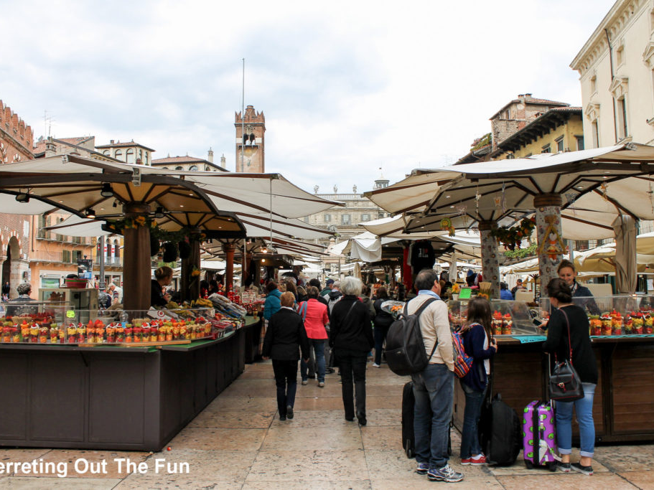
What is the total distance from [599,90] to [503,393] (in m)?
22.0

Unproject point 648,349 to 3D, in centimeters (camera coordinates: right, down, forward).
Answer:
(316, 103, 510)

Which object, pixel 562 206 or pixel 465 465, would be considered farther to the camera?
pixel 562 206

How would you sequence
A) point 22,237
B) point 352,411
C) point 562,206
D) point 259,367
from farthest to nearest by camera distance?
point 22,237
point 259,367
point 562,206
point 352,411

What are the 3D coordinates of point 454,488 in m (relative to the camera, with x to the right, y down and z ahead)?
(1.00, 1.92, 4.06)

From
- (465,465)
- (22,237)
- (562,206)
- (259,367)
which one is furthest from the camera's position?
(22,237)

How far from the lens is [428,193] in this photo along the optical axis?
7.64 m

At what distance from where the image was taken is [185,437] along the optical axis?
5373mm

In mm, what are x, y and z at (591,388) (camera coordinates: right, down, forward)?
(2247, 1219, 4388)

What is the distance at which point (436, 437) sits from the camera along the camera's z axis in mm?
4275

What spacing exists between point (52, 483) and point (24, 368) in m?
1.37

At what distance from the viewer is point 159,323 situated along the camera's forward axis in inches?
204

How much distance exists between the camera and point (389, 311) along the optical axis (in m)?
8.86

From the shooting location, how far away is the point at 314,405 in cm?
681

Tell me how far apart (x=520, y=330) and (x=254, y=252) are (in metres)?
14.5

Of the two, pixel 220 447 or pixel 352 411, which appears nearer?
pixel 220 447

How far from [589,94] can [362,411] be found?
2336cm

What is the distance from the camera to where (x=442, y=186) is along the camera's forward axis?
6645 millimetres

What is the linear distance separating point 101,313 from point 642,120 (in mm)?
20069

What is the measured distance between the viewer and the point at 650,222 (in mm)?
19168

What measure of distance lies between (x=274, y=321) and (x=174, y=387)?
1.41 metres

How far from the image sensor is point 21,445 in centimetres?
500

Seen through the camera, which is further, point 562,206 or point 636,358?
point 562,206
